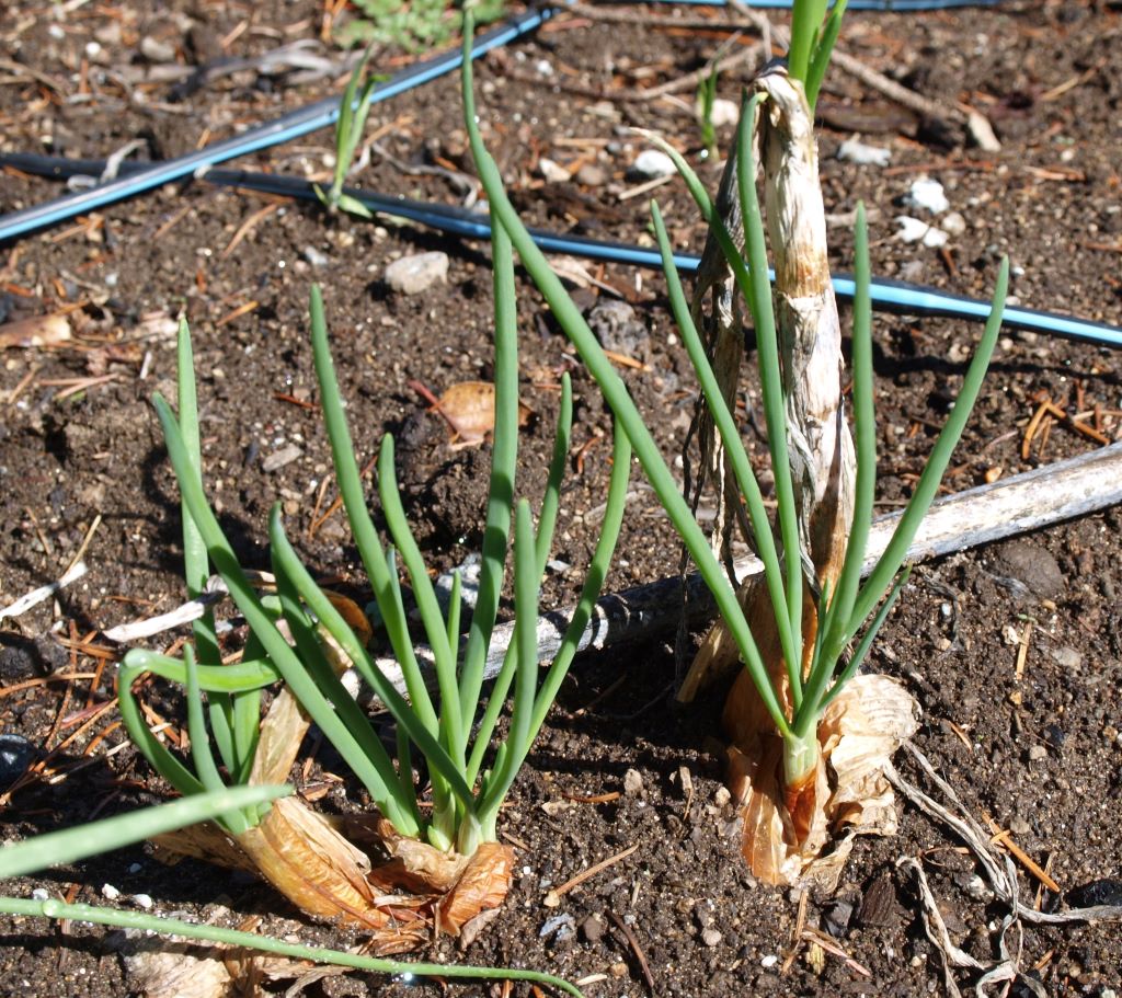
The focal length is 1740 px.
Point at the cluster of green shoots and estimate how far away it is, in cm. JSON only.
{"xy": [322, 622], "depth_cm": 53.4}
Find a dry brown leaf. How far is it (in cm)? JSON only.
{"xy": [835, 788], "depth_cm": 60.4}
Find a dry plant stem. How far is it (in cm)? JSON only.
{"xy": [800, 397], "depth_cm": 54.8}
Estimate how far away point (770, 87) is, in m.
0.514
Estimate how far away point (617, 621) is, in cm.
65.3
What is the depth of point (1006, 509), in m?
0.697
